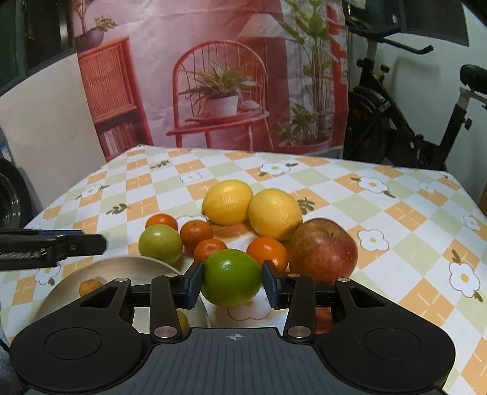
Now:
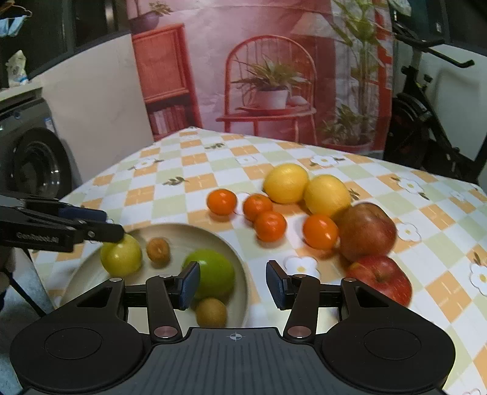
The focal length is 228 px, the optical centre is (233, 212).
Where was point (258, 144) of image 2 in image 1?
[205, 157]
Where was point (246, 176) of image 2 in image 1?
[189, 197]
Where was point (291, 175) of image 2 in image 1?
[231, 193]
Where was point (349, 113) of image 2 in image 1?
[304, 112]
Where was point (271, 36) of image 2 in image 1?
[219, 41]
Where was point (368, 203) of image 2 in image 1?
[319, 219]
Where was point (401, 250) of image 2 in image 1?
[366, 263]
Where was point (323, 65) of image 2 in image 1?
[274, 66]
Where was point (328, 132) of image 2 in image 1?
[283, 134]
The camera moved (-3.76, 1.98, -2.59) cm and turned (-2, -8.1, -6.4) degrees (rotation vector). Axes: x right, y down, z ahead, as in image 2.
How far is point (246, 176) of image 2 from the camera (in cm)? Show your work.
Match in image 1: (189, 197)
Lens distortion: small
With the camera's turn undone = (189, 197) rotated by (2, 8.1, 6.4) degrees = (224, 186)
Disparity in x = 224 - 246 = -22 px
Pixels from centre = 224 - 233 = -9 px
Depth = (focal length × move right - pixels from centre × move ahead) / disparity = (228 × (-3.76) - (-9) × (-2.59)) / (-22) = (-857.28 - 23.31) / (-22) = -880.59 / (-22) = 40.0 cm
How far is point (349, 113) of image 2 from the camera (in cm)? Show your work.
Match in image 1: (304, 112)
Lens distortion: too large to triangulate
Depth ≈ 95.9 cm
